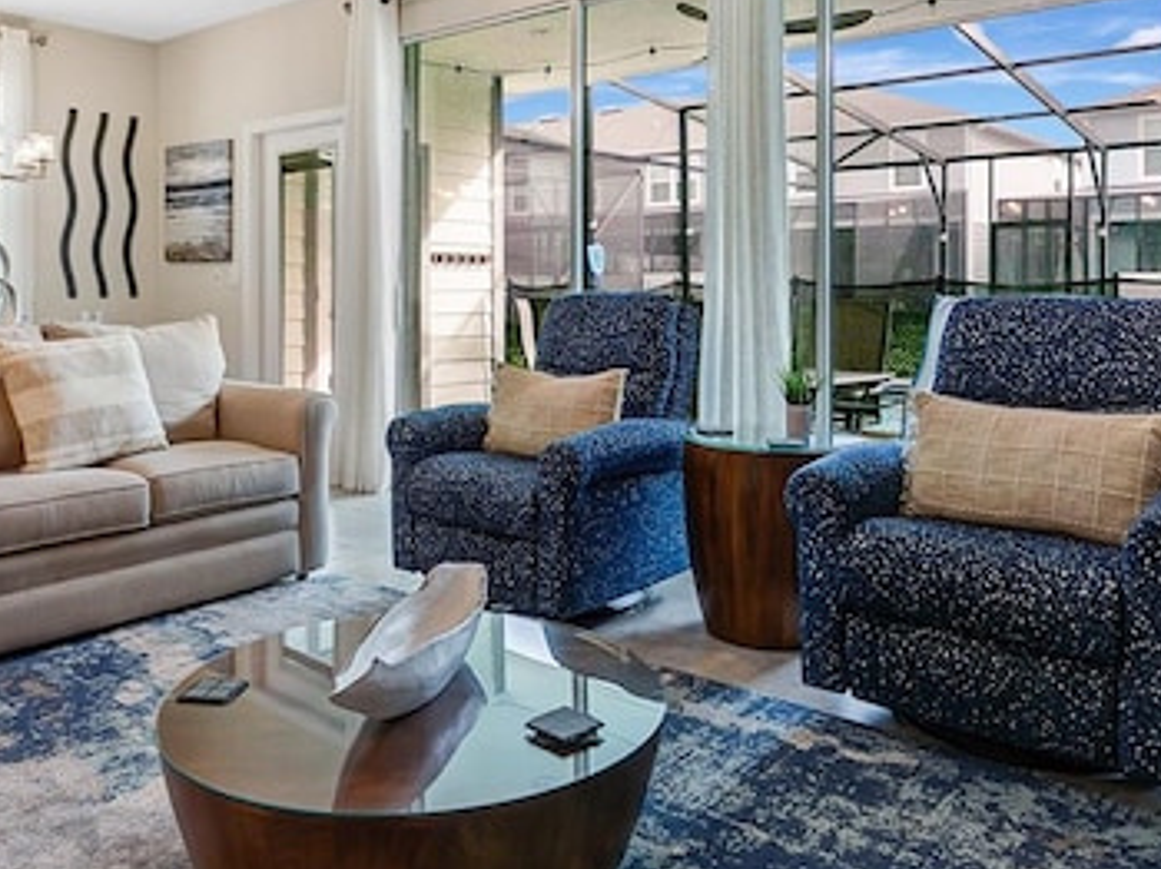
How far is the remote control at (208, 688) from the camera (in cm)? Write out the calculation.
Edge pixels: (183, 688), (245, 691)
Actual span parallel to the image plane ~ 11.2 cm
Span in pixels = sqrt((245 - 183)**2 + (691 - 688)**2) = 62 px
Focal length ~ 1070 px
Distance from the camera = focal length * actual span / span in pixels = 1070 * 11.2 / 62 = 193.3 cm
